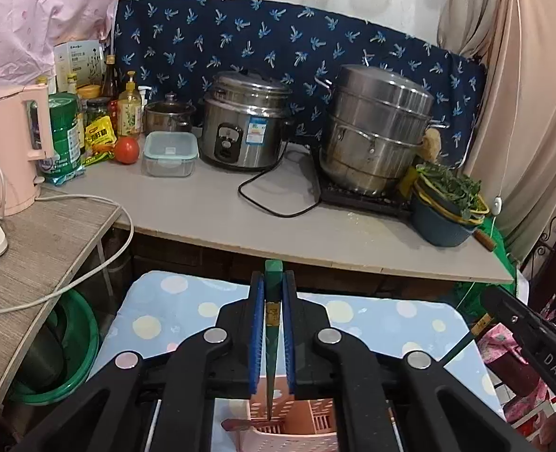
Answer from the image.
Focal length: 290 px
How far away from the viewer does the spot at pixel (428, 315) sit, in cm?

about 53.4 centimetres

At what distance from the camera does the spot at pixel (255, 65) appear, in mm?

about 887 millimetres

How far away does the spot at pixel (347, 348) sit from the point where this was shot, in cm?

about 7.1 centimetres

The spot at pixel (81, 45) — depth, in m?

about 0.662 metres

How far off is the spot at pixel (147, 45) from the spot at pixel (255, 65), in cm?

about 42.5 centimetres

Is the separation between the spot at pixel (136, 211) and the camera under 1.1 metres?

yes

